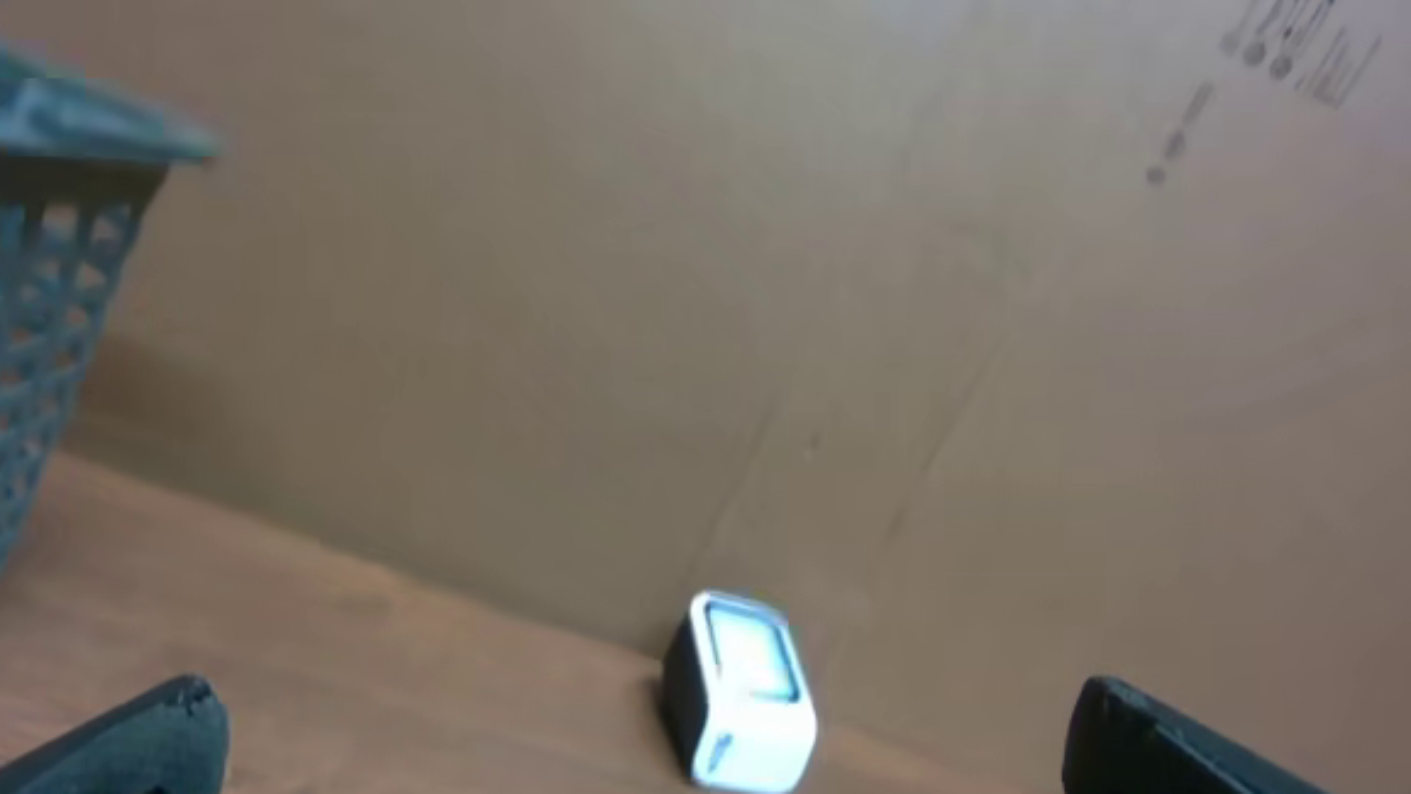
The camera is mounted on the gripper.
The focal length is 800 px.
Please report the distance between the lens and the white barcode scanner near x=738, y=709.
Looks like 54.5 cm.
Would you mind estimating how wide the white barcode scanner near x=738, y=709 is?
11.3 cm wide.
